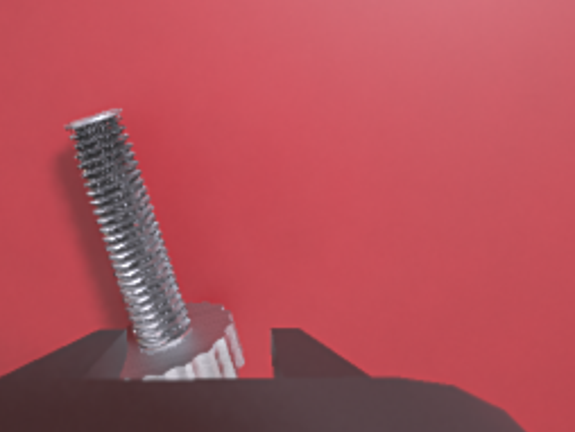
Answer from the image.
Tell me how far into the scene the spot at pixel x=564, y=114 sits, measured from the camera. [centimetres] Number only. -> 20.5
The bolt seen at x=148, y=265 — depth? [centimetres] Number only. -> 18.3
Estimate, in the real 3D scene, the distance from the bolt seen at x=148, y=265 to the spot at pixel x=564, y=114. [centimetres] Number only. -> 15.3
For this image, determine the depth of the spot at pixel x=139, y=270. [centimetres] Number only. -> 18.3
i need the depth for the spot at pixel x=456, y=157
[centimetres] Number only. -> 20.8
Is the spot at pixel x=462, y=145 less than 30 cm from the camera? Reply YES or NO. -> YES.
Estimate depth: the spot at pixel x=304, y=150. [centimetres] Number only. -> 20.5
